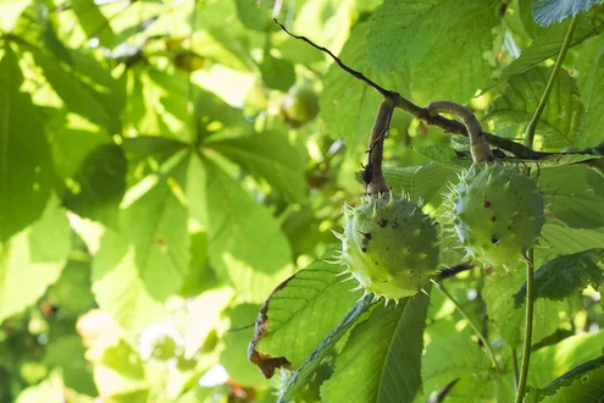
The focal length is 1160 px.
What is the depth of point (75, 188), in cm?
100.9
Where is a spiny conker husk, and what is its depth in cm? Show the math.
Position in the image: (389, 247)
Endpoints: (364, 197), (414, 293)
Span in pixels = sqrt((414 - 364)**2 + (293 - 197)**2) = 108 px
Physical span ~ 5.4 cm
Depth = focal length * physical span / span in pixels = 1160 * 5.4 / 108 = 58.0 cm
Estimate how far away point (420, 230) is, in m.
0.582
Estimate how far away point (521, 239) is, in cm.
57.4
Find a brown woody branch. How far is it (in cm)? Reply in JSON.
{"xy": [453, 125], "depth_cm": 61.4}
